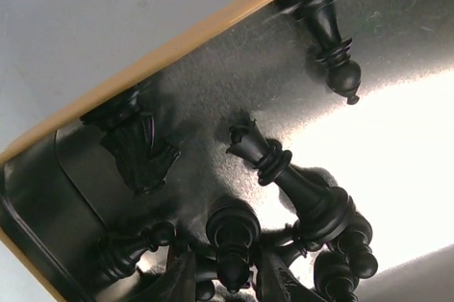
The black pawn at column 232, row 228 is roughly 1.9 centimetres across.
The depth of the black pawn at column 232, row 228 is 15.6 centimetres.
